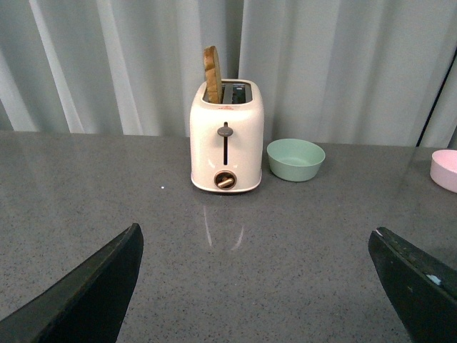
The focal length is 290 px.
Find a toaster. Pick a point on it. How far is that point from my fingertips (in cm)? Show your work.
Where the fingertips would meet: pixel (253, 235), depth ≈ 10.2 cm
Toaster: pixel (226, 128), depth ≈ 43.8 cm
Forward = object depth - fingertip depth = 43.8 - 10.2 = 33.6 cm
Right of the fingertips ≈ -1.2 cm
Down from the fingertips ≈ -9.3 cm
Total distance = sqrt(forward^2 + right^2 + down^2) = sqrt(33.6^2 + (-1.2)^2 + (-9.3)^2) = 34.9 cm
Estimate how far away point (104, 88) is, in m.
0.715
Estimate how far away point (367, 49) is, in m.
0.618
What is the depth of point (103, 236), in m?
0.441
